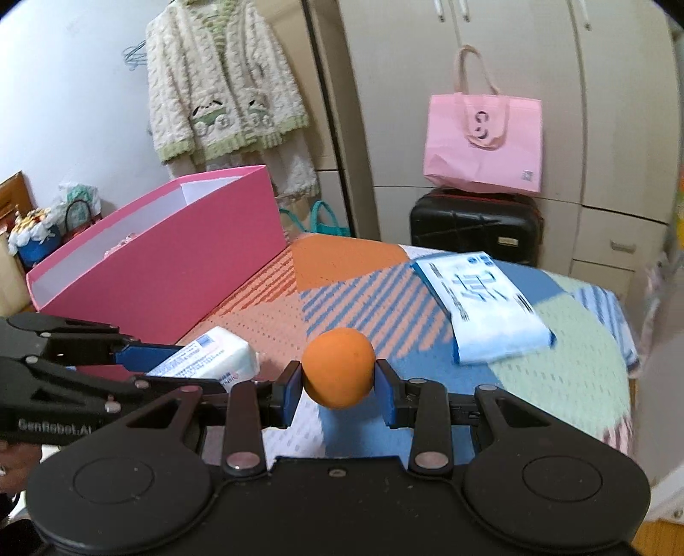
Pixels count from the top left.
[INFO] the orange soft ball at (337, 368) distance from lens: 131 millimeters.
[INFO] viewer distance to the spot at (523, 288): 254 millimeters.
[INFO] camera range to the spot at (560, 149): 648 millimeters.
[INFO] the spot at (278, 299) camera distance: 307 millimeters.
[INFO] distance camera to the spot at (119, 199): 1197 millimeters.
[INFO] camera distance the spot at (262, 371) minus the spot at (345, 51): -741 millimeters.
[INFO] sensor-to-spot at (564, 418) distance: 148 millimeters.
